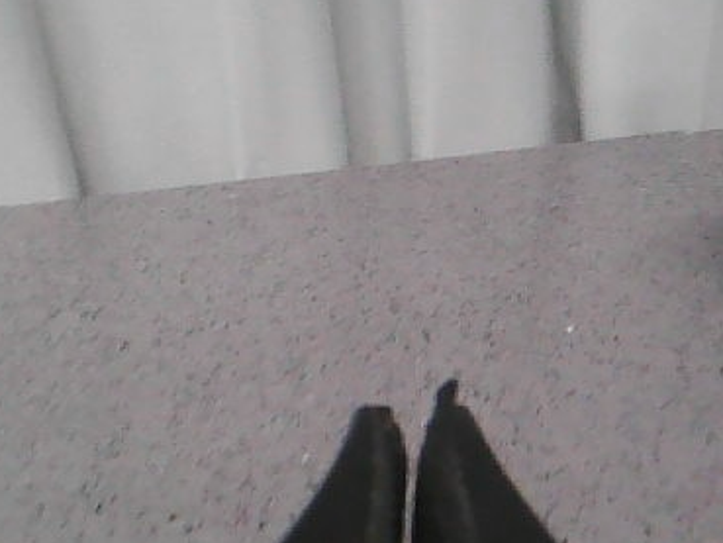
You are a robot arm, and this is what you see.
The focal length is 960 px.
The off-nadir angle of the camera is 59 deg.
